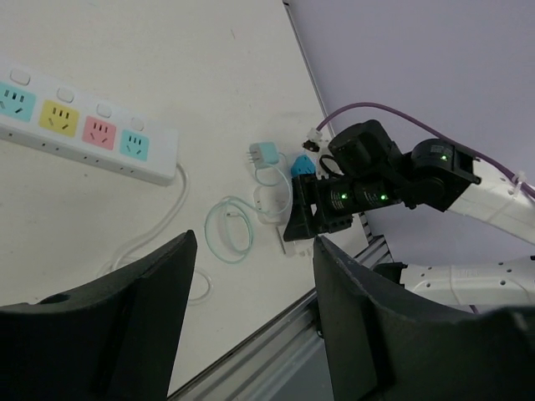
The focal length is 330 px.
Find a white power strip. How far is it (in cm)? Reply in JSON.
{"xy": [48, 116], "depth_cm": 34.2}
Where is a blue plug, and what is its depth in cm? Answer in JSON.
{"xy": [303, 166], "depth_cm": 68.1}
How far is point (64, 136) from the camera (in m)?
0.349
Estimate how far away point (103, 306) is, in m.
0.069
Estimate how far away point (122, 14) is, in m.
0.474
